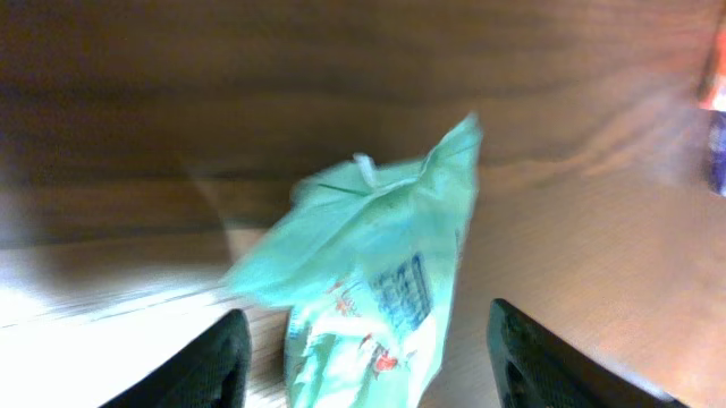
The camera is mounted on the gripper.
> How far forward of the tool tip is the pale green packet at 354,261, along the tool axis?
2.3 centimeters.
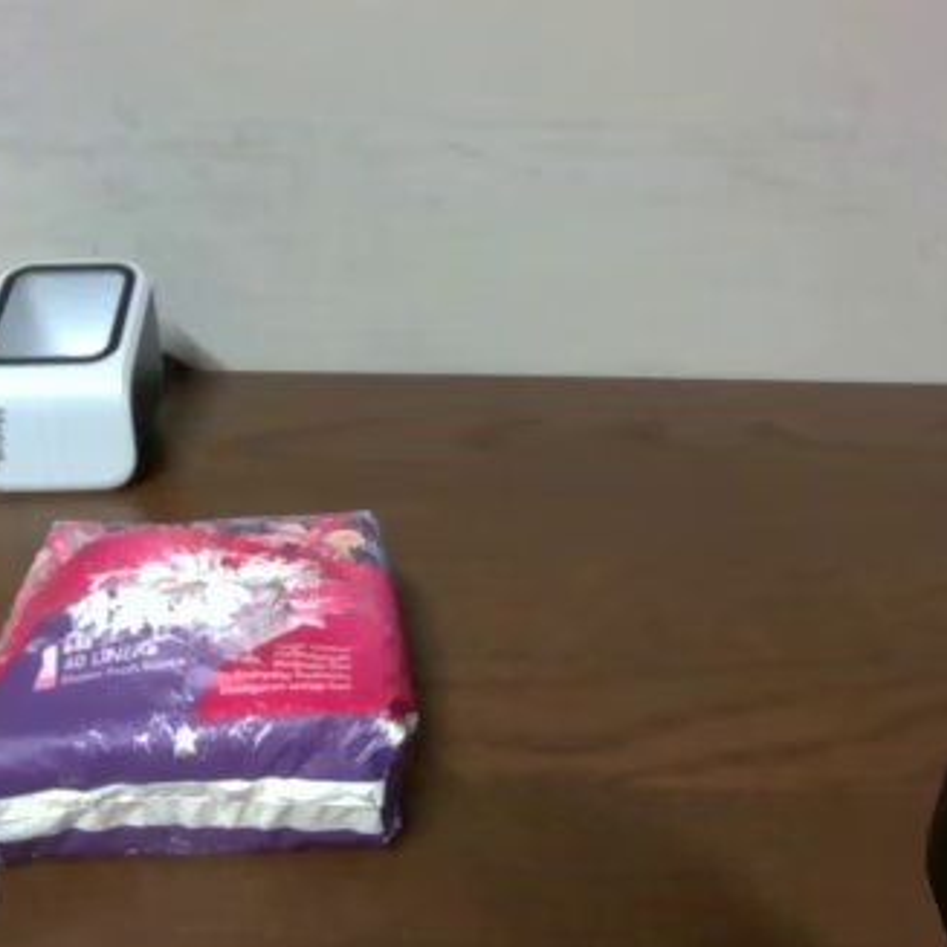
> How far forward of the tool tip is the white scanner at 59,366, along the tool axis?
37.8 centimeters.
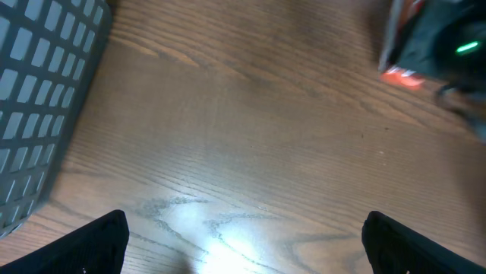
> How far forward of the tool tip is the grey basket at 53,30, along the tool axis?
18.5 centimeters.
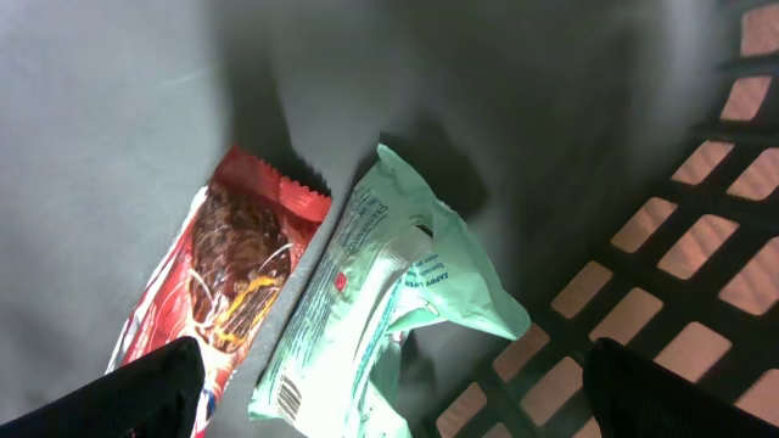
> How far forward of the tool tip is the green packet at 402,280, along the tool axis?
2.9 centimeters.
